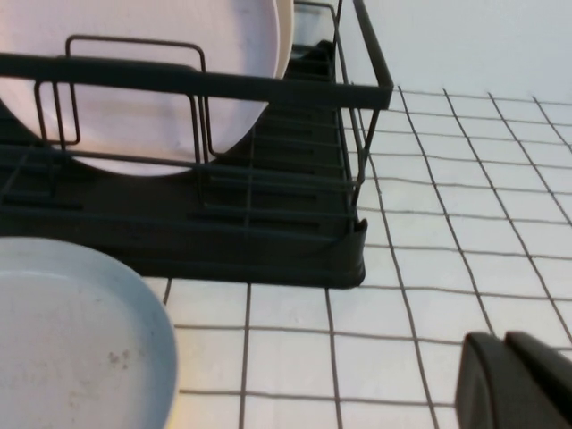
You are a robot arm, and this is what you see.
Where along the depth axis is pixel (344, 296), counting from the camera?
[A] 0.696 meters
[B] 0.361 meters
B
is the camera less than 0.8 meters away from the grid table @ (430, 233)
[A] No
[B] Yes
B
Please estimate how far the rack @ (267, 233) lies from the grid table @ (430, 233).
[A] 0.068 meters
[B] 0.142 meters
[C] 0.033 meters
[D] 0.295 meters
B
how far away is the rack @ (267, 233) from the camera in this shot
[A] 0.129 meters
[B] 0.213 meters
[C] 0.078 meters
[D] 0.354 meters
D
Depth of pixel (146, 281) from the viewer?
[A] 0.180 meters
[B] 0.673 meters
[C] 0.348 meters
C
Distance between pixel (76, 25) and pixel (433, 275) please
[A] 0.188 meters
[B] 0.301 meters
B
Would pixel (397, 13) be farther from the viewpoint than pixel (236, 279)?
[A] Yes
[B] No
A
